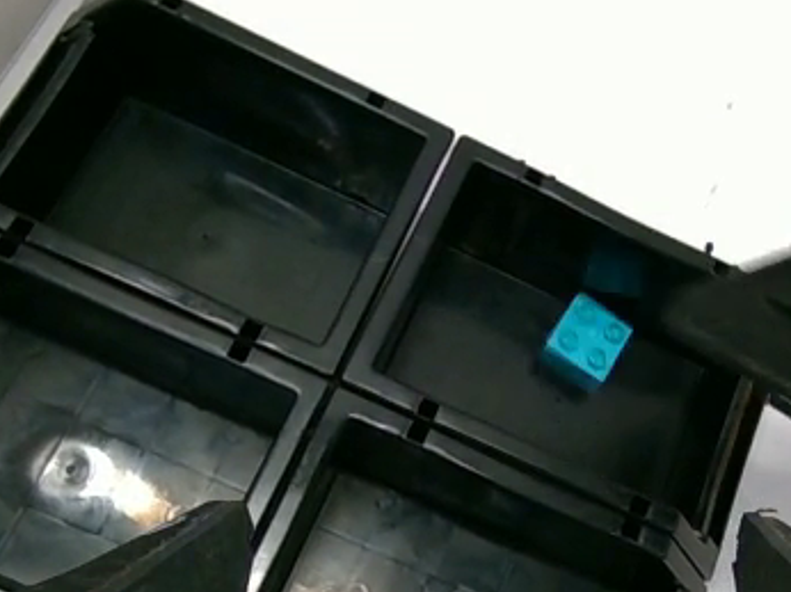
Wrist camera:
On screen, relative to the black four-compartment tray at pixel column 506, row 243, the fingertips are lower.
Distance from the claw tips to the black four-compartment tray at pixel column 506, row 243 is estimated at 29 centimeters.
